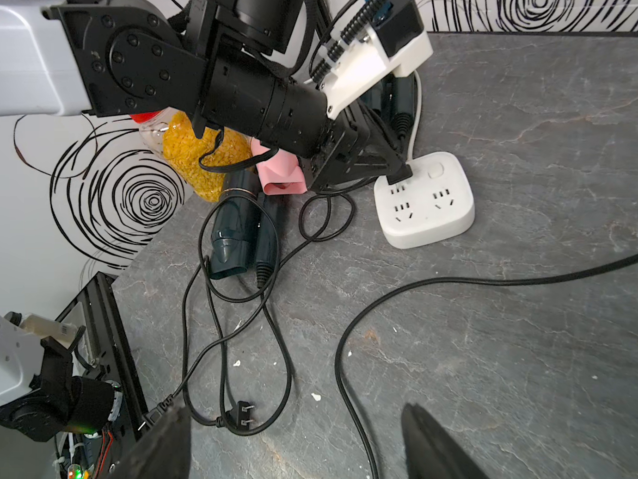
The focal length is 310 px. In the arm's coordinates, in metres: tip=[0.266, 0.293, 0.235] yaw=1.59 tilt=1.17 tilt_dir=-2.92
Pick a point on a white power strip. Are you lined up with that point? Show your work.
White power strip: pixel (427, 206)
Spot straight below the gripper: (416, 471)
Offset right in the image ≈ 0.066 m
Offset up in the image ≈ 0.219 m
Image right, in the arm's axes = (cos(yaw), sin(yaw)) = (cos(1.59), sin(1.59)) = (-0.019, 1.000)
Image up, in the arm's axes = (-sin(yaw), cos(yaw)) = (-1.000, -0.019)
Move = offset right · image right + offset up · image up = 0.066 · (-0.019, 1.000) + 0.219 · (-1.000, -0.019) = (-0.220, 0.062) m
Target = tip + move = (0.266, 0.293) + (-0.220, 0.062) = (0.046, 0.355) m
Distance to move = √((-0.220)² + 0.062²) = 0.229 m
Lined up (within 0.02 m)? 0.229 ≥ 0.02, so no
